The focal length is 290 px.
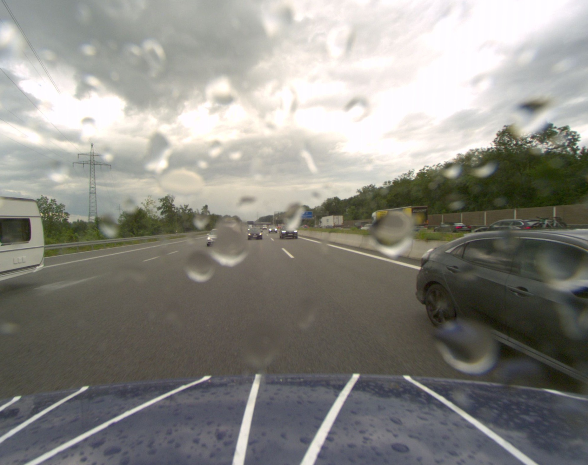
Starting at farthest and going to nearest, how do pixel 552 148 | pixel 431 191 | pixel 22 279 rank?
pixel 431 191 → pixel 552 148 → pixel 22 279

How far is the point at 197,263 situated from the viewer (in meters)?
13.0

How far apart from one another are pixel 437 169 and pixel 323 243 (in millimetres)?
46948

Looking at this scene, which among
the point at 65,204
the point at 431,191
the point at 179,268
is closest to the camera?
the point at 179,268

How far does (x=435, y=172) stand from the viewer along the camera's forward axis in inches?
2440

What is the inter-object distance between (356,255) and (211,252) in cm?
940

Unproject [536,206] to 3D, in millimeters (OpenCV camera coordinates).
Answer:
(34196, -3755, 46371)

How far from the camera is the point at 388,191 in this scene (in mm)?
82677

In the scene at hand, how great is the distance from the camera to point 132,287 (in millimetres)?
7914

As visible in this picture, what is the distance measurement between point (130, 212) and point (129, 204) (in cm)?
160

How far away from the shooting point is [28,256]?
7.30m

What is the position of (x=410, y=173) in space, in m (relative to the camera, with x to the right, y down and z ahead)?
(30.10, -15.80, 81.34)

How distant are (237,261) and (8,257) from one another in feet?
27.6

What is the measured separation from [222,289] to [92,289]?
3.85 meters

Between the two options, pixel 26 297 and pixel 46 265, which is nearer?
pixel 26 297

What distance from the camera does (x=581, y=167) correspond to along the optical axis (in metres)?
38.1

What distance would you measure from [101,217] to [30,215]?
35394 mm

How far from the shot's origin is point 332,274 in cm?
981

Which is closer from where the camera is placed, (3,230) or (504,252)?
(504,252)

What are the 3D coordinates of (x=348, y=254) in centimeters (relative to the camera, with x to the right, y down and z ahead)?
(278, 117, 1610)

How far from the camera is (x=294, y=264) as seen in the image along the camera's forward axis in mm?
12187

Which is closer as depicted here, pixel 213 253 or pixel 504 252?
pixel 504 252

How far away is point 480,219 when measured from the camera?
48227 millimetres
